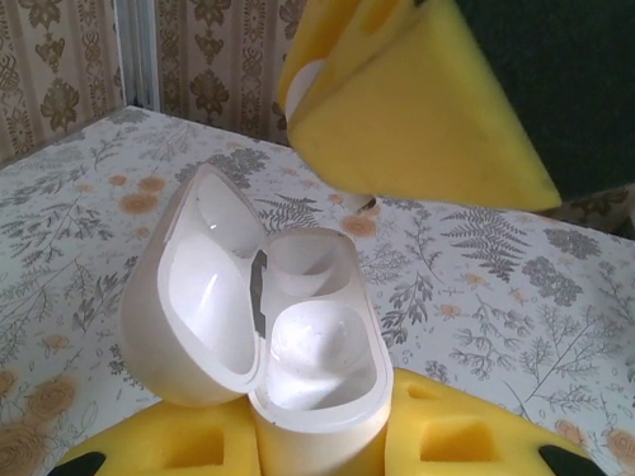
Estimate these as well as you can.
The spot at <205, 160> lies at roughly 24.4 in from the camera.
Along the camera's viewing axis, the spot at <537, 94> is 2.3 in out.
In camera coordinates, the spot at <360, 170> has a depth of 3.1 in.
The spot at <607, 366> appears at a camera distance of 16.5 in.
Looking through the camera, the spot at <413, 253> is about 20.2 in away.
